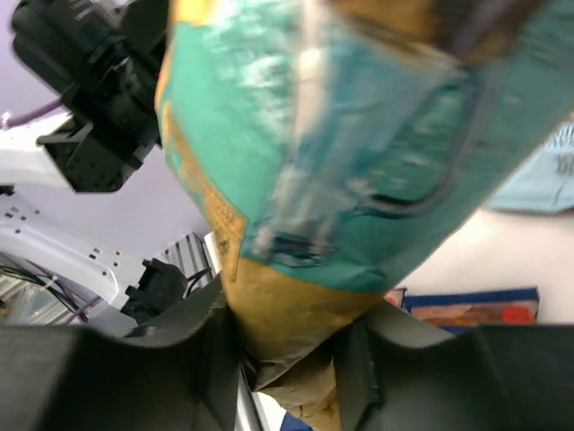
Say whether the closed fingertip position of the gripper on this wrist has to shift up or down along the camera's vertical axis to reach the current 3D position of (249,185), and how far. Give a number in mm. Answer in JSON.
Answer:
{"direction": "up", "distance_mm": 26}

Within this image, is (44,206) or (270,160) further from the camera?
(44,206)

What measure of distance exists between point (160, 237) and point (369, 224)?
0.81m

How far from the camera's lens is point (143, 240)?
2.604 feet

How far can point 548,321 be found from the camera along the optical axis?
1.144 ft

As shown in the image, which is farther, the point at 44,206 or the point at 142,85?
the point at 44,206

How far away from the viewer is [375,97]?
2.07 inches

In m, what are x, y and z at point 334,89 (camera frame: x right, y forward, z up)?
(0.007, 0.053, 0.020)

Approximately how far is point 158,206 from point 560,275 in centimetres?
70.8

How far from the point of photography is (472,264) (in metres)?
0.43

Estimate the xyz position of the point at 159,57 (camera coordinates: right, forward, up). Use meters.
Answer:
(-0.079, 0.209, 0.097)

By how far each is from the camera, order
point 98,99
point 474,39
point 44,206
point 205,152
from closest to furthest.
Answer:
point 474,39 → point 205,152 → point 98,99 → point 44,206

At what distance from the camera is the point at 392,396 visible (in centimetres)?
6.1

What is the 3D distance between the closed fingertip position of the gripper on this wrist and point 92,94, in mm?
219

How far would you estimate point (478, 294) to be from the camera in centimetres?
38.4

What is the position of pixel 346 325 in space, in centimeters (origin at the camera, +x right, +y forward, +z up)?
(1.5, 9.5, -2.9)

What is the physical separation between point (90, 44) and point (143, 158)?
0.10 metres

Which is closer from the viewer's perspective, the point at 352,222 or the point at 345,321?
the point at 352,222

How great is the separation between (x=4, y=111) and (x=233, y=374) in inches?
27.76

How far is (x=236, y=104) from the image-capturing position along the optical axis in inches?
2.42

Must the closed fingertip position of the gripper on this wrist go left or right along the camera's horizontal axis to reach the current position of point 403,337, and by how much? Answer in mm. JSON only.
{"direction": "right", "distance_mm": 24}

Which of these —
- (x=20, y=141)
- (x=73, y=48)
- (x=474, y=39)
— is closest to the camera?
(x=474, y=39)

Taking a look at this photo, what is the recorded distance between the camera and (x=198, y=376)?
71 millimetres

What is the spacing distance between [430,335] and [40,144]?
343 millimetres

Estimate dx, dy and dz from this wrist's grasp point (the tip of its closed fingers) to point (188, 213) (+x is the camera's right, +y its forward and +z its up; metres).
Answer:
(-0.232, 0.658, 0.033)

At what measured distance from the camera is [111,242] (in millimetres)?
765

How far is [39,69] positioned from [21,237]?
0.25 meters
